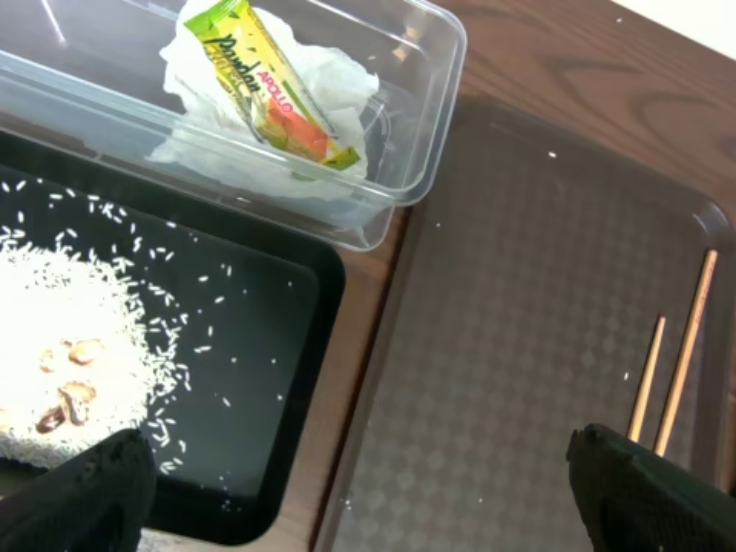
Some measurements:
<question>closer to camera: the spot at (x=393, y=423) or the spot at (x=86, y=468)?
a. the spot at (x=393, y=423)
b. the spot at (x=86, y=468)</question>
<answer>b.</answer>
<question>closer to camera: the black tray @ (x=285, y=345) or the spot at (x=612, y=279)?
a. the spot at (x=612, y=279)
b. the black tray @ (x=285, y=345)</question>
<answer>b.</answer>
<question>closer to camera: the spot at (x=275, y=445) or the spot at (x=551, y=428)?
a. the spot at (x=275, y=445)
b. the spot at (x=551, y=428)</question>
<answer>a.</answer>
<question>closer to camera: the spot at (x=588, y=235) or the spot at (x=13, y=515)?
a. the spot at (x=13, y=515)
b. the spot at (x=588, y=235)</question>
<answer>a.</answer>
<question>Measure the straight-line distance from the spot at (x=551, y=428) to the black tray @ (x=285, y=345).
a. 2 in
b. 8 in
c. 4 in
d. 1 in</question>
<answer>b.</answer>
